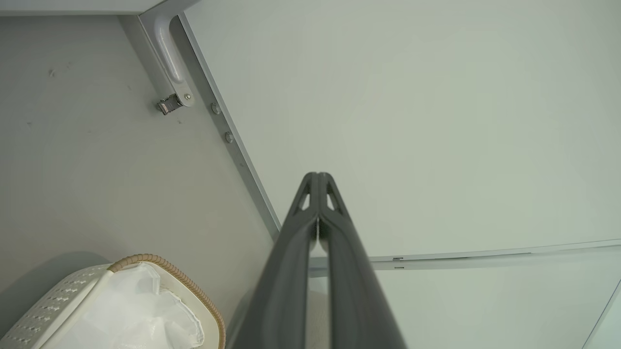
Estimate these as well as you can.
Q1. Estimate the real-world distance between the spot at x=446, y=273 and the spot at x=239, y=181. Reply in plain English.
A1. The distance is about 77.9 cm.

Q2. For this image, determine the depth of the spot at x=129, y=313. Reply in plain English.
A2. I'd say 36.6 cm.

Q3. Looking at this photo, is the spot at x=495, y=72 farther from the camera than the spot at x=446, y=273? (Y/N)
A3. N

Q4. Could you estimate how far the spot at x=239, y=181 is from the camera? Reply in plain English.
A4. 77.8 cm.

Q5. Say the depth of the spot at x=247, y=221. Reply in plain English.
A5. I'd estimate 78.2 cm.

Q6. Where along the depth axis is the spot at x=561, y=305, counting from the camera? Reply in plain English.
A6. Around 79.2 cm.

